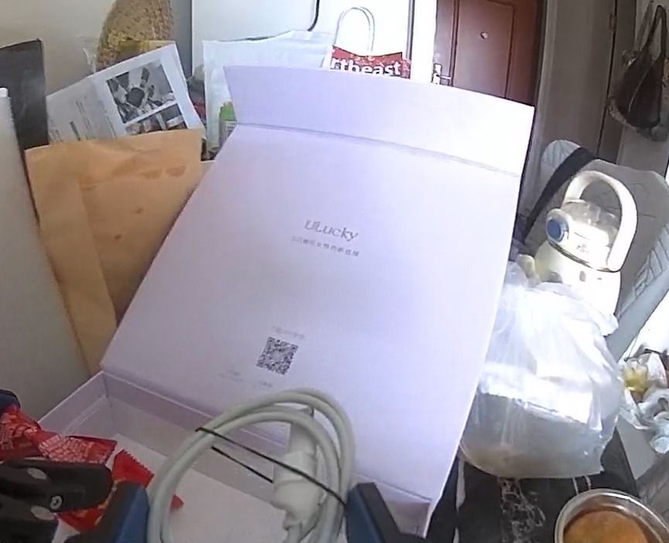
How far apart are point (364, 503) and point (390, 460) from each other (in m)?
0.141

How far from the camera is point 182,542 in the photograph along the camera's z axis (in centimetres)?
23.0

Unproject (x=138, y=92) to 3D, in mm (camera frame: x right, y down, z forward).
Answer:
(-247, -252, 569)

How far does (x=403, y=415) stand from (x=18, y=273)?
0.857 ft

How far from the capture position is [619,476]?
0.331 metres

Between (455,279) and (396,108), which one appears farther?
(396,108)

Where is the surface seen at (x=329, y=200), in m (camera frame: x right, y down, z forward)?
(-0.003, -0.048, 0.323)

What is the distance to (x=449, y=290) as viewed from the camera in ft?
0.917

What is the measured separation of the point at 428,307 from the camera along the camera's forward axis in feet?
0.901

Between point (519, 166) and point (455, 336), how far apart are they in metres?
0.138

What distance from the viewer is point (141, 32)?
2.001 ft

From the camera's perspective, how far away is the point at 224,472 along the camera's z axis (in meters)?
0.271

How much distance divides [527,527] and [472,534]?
0.045 meters

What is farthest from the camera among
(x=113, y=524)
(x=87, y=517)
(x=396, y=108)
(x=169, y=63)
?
(x=169, y=63)

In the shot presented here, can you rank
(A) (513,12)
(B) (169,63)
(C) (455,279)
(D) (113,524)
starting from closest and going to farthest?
(D) (113,524), (C) (455,279), (B) (169,63), (A) (513,12)

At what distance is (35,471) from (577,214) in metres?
0.462

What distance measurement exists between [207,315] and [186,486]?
111mm

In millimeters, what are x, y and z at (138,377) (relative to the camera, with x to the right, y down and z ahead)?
(-121, 64, 272)

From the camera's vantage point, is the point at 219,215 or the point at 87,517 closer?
the point at 87,517

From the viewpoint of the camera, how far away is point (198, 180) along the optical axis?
13.67 inches

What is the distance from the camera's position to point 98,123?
1.673 feet

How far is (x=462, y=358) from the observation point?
0.258 meters

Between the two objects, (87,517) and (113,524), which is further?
(87,517)
